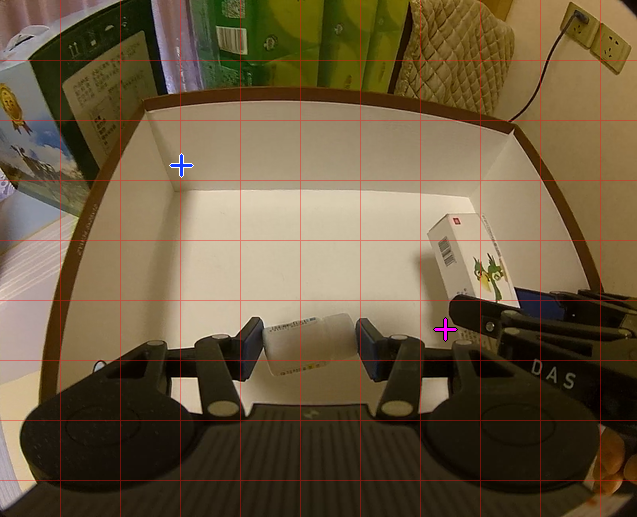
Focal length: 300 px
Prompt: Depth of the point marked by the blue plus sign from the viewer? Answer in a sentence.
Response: From where the picture was taken, the point marked by the blue plus sign is about 25.0 centimeters away.

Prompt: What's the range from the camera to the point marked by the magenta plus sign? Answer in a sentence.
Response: The depth of the point marked by the magenta plus sign is 23.0 centimeters.

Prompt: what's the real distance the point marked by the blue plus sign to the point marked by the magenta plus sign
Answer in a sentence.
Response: Between the point marked by the blue plus sign and the point marked by the magenta plus sign, the distance is 27.8 centimeters.

